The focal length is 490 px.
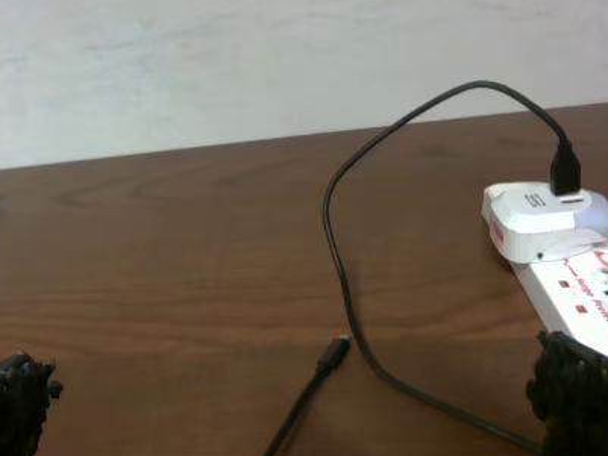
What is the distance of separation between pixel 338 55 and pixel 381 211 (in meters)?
0.216

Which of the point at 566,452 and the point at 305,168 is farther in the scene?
the point at 305,168

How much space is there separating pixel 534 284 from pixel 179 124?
1.462 ft

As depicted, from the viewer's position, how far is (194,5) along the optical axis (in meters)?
0.529

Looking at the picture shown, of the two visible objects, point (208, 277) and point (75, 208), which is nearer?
point (208, 277)

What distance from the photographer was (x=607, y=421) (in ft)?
0.256

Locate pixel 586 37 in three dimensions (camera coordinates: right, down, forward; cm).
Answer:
(30.6, -20.8, 54.4)

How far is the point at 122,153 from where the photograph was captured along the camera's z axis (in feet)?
2.071

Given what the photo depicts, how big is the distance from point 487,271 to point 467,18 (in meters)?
0.314

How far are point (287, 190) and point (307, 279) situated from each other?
0.468 feet

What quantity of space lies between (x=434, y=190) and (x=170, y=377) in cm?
29.0

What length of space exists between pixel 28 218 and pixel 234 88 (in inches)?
10.87

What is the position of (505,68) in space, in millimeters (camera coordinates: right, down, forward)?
(227, -181, 563)

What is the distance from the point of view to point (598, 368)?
0.082m

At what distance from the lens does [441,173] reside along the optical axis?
490mm

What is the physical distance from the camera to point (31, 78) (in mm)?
575

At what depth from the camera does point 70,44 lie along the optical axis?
553 millimetres

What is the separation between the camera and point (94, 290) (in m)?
0.402

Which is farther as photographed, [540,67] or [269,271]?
[540,67]

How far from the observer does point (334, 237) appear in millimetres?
424

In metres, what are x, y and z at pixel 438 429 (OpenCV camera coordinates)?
(0.071, 0.106, 0.266)

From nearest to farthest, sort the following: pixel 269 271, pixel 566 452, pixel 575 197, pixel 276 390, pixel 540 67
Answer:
pixel 566 452 < pixel 276 390 < pixel 575 197 < pixel 269 271 < pixel 540 67

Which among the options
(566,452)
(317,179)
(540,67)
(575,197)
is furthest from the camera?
(540,67)
